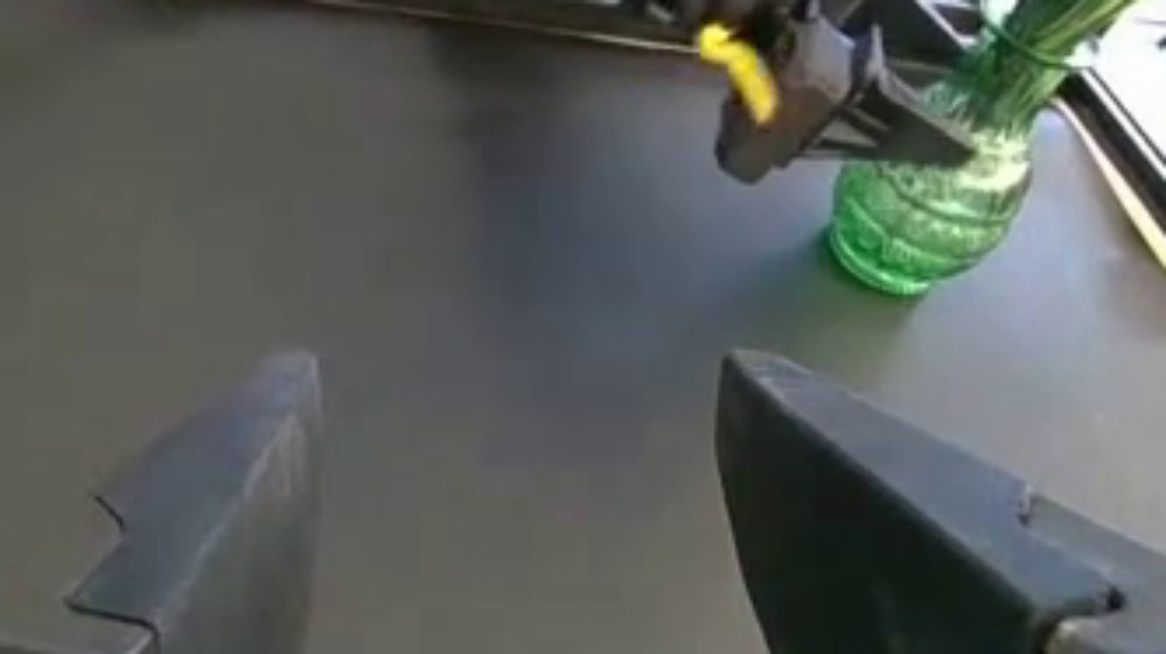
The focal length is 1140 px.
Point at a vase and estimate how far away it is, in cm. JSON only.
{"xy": [922, 218], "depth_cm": 48.9}
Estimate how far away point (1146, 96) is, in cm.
261.7
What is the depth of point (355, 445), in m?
0.400
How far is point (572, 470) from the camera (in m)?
0.411
